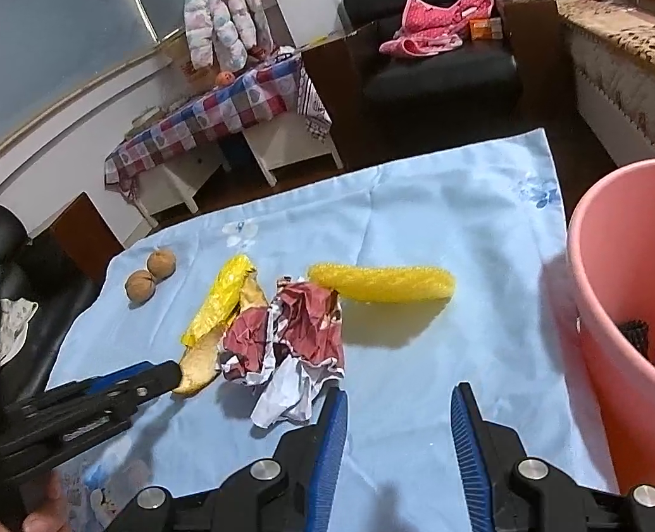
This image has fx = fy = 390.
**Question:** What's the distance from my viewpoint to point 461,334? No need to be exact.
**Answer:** approximately 21 cm

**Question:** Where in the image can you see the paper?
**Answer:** 295,346

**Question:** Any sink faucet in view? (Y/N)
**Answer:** N

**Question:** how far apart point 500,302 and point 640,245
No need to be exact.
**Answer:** approximately 14 cm

